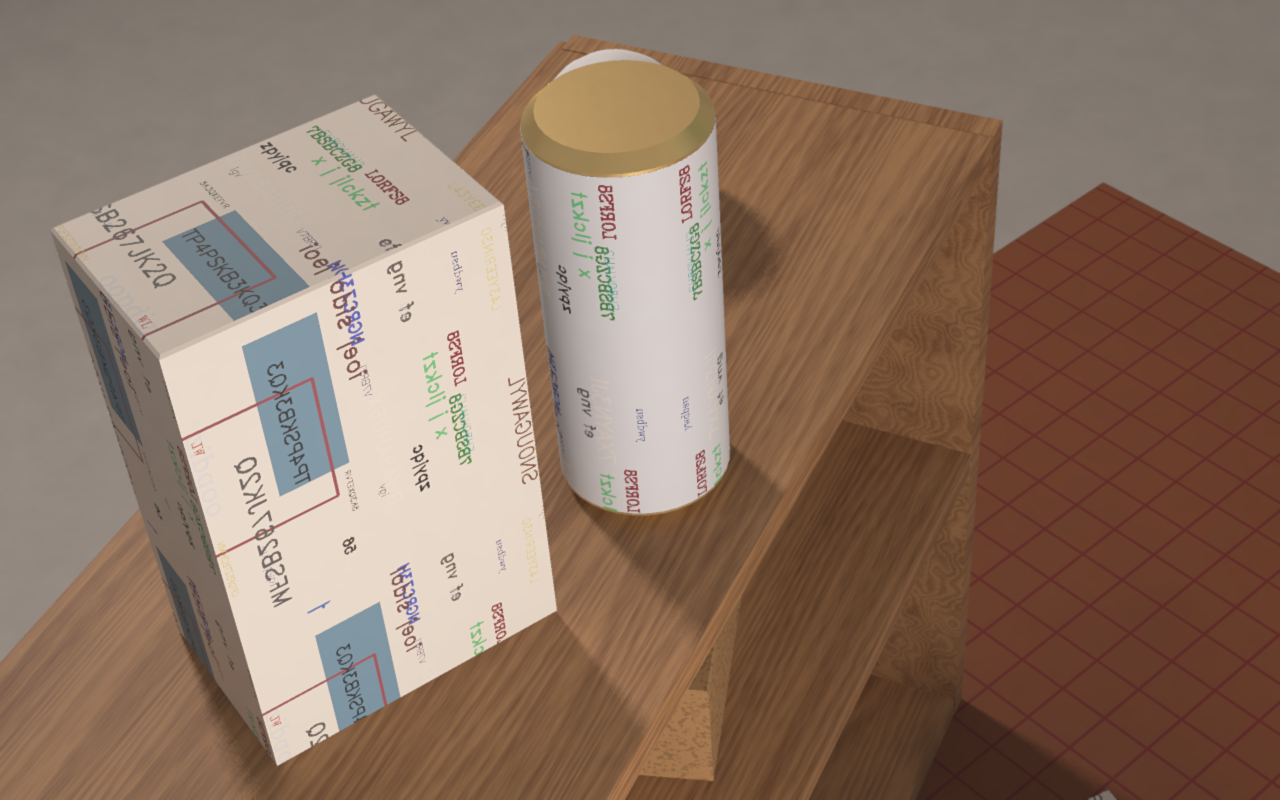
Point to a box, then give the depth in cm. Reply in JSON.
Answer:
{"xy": [321, 414], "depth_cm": 48.6}

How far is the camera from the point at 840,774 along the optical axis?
3.073 ft

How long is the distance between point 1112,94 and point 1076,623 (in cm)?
170.9

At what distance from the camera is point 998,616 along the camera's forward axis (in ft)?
3.342

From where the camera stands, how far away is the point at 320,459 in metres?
0.494

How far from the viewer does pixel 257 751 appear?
1.807 ft

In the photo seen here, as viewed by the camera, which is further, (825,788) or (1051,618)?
(1051,618)

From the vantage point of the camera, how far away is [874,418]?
0.869 m

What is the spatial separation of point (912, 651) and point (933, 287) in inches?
8.80

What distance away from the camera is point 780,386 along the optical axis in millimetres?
651

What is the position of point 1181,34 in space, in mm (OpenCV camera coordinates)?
(730, -493, 2692)

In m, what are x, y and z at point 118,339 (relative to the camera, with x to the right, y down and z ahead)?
(-0.125, -0.014, 0.477)

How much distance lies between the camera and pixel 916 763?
93.9cm

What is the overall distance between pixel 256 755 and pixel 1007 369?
698mm

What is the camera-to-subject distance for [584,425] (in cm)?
58.7

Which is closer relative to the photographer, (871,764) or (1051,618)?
(871,764)

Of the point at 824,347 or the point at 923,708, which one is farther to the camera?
the point at 923,708

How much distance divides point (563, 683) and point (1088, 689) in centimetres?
48.6
